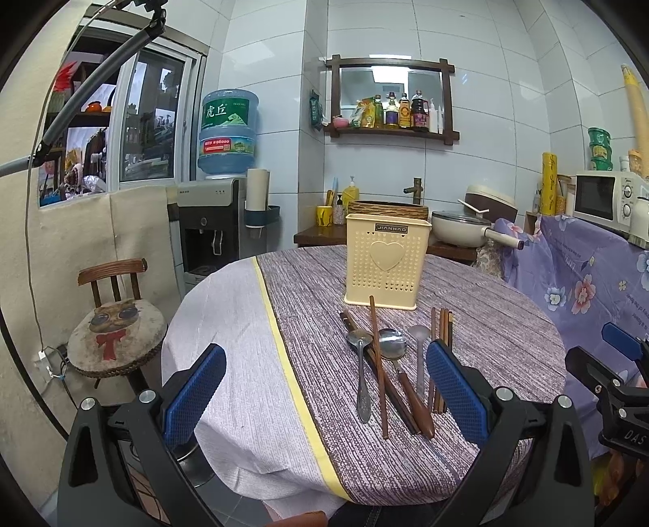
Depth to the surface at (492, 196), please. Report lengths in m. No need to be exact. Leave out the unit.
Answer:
0.98
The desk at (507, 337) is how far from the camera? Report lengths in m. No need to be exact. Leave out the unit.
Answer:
0.32
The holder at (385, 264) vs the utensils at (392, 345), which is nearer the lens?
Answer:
utensils
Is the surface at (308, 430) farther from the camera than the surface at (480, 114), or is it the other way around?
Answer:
surface at (480, 114)
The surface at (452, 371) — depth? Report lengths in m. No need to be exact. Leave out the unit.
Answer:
0.08
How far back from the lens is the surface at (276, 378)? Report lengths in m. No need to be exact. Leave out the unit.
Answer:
0.26
